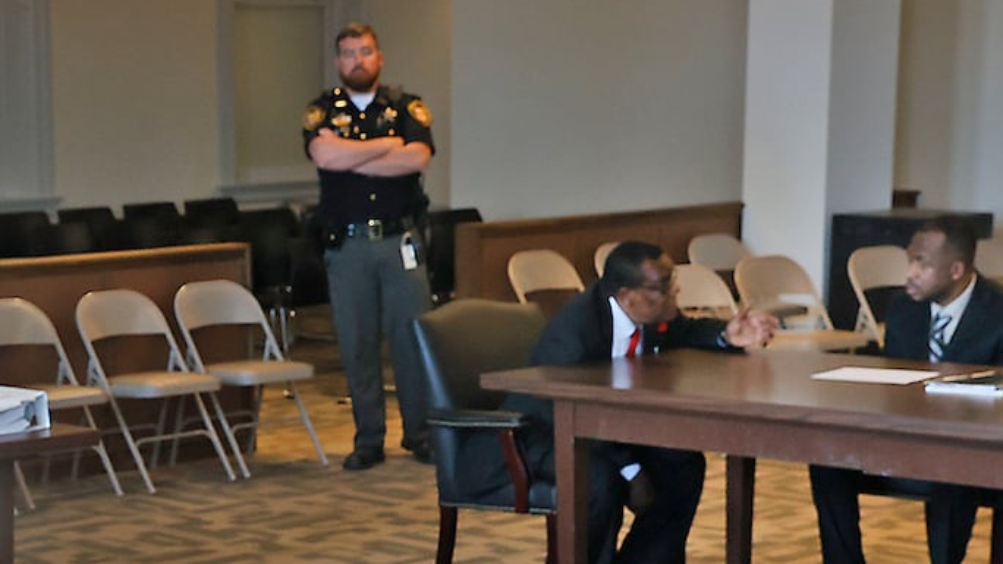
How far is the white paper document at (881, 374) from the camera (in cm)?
667.6
